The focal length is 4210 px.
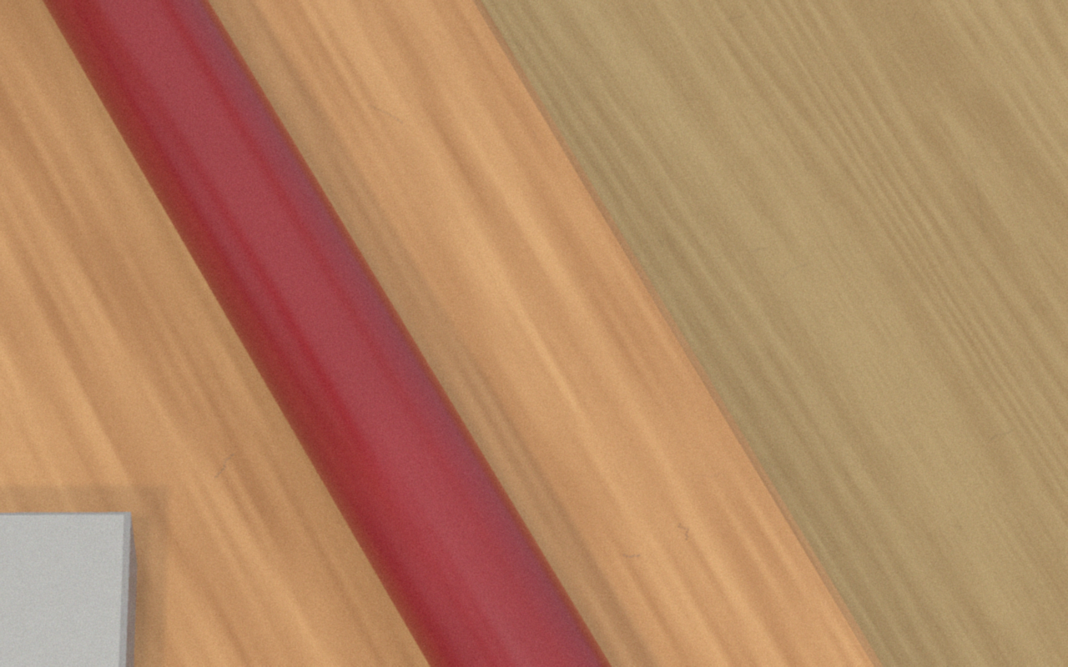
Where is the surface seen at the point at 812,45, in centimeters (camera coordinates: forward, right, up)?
(173.2, 11.4, 11.9)

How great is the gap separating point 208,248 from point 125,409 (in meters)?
0.031

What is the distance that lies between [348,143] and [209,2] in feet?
0.113

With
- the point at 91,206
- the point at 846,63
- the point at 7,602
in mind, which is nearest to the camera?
the point at 7,602

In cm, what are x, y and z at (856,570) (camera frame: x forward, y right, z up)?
(160.8, 12.3, -9.1)

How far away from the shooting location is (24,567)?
65.9 centimetres

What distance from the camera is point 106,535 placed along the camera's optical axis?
2.173ft

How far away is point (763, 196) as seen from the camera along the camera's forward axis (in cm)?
169.3

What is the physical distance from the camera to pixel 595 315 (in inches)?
27.92

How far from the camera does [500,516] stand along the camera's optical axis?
66.3 centimetres

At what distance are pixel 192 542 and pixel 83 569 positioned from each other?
30 millimetres

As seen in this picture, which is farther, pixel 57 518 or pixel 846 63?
pixel 846 63

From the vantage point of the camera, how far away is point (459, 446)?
66.9cm

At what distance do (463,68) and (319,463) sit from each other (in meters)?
0.092

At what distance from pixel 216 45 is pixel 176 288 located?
4.2cm

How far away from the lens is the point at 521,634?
650 millimetres

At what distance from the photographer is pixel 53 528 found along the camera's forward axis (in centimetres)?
66.3

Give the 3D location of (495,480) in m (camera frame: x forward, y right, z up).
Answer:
(0.670, -0.006, -0.023)

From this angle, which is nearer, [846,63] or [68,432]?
[68,432]

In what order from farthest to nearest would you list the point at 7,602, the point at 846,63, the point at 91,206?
1. the point at 846,63
2. the point at 91,206
3. the point at 7,602

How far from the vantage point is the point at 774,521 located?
2.264ft

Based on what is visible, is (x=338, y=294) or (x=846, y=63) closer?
(x=338, y=294)
